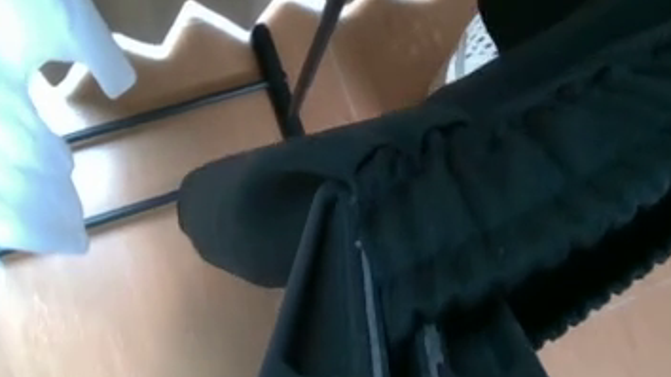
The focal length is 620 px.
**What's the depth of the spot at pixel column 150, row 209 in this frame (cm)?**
I'd estimate 118.6 centimeters.

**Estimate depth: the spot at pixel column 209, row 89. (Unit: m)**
About 1.262 meters from the camera.

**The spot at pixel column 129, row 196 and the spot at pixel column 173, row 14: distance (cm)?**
It comes to 35.7 centimeters.

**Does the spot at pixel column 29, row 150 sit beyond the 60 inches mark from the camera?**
no

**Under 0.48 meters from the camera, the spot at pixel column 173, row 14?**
no

